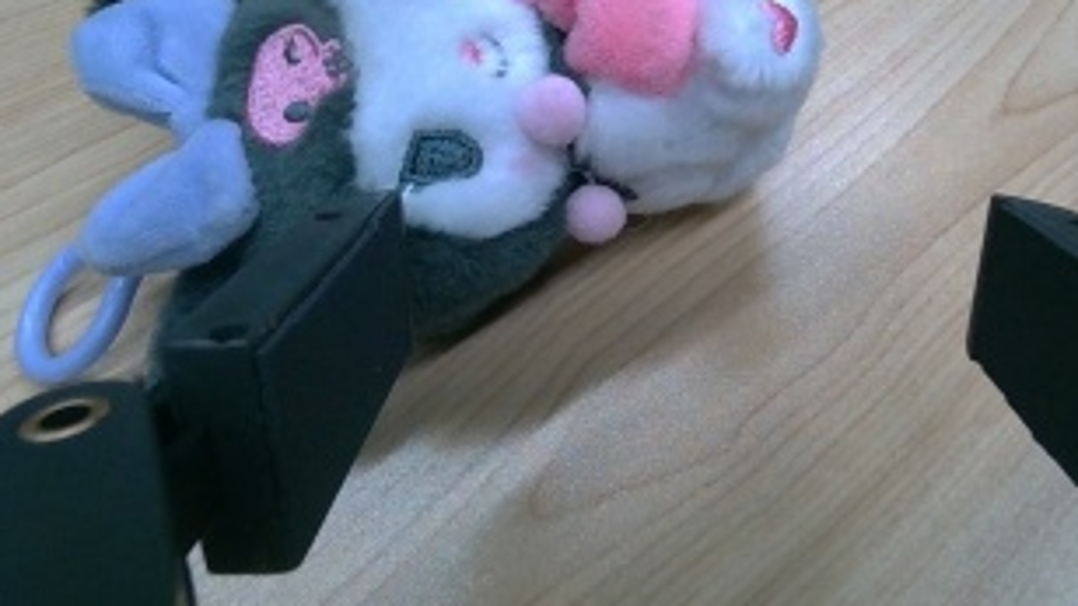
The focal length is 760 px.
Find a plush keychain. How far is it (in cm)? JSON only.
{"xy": [561, 92], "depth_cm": 11.2}
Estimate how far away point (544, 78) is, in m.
0.114
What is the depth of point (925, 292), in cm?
14.1
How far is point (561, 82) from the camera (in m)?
0.113
